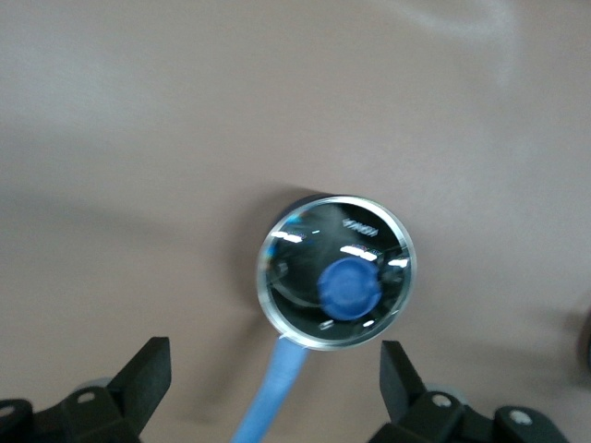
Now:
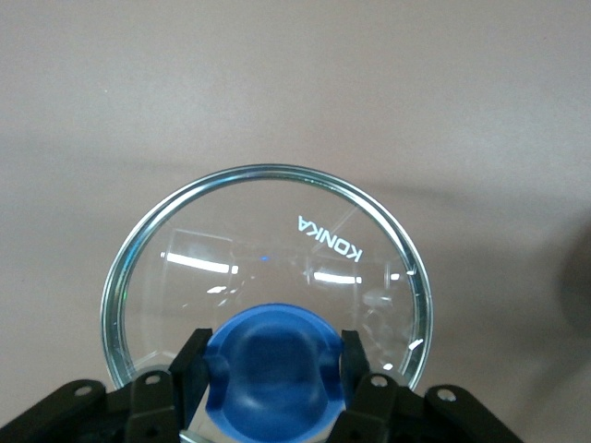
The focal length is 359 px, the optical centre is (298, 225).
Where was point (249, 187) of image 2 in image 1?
out of view
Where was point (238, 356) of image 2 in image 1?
moved
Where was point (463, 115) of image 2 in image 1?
[147, 77]
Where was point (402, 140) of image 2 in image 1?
[87, 89]
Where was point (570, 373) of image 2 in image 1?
[244, 335]
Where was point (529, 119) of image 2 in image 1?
[208, 92]
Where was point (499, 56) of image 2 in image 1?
[181, 30]
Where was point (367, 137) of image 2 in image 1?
[51, 80]
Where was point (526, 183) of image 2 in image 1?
[205, 150]
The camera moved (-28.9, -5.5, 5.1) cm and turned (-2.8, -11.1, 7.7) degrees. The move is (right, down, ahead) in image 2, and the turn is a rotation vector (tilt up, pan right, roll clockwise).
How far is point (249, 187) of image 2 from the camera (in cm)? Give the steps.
Same point in image 1: out of view, so can't triangulate
Estimated depth ≈ 39.0 cm
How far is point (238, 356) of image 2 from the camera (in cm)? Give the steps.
Same point in image 1: it moved, so can't triangulate
Estimated depth ≈ 14.7 cm
